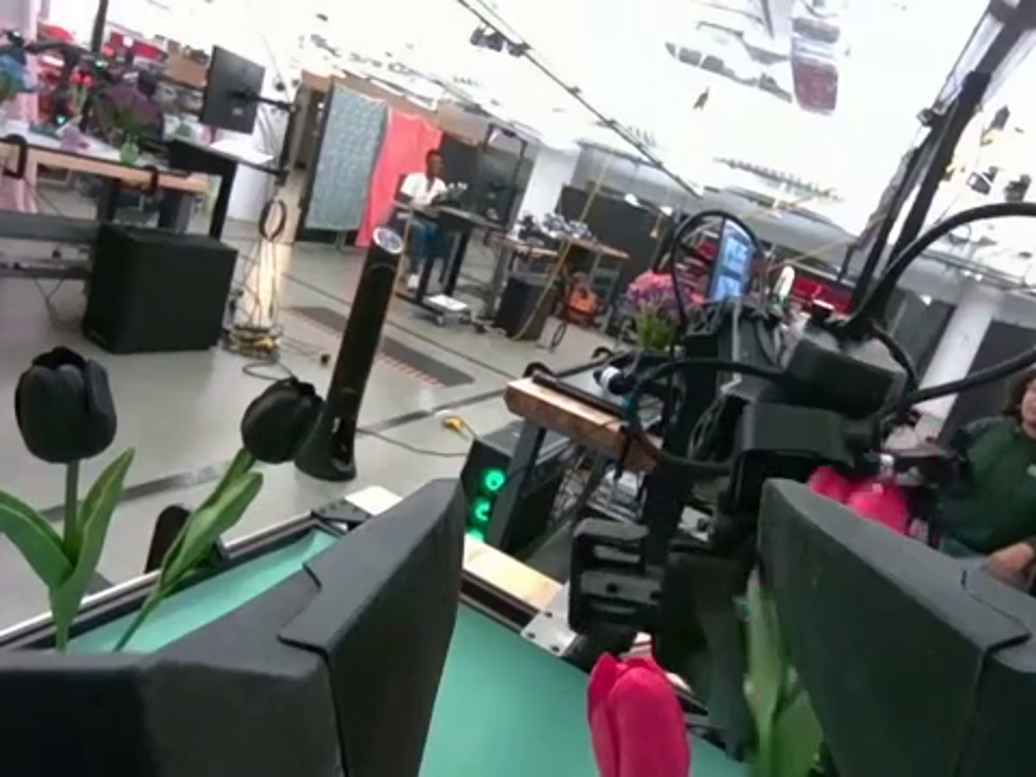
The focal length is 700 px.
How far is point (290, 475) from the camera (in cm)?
280.0
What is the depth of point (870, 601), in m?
0.076
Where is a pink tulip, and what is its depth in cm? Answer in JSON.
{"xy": [622, 724], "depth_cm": 21.6}
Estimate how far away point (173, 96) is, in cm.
361.5
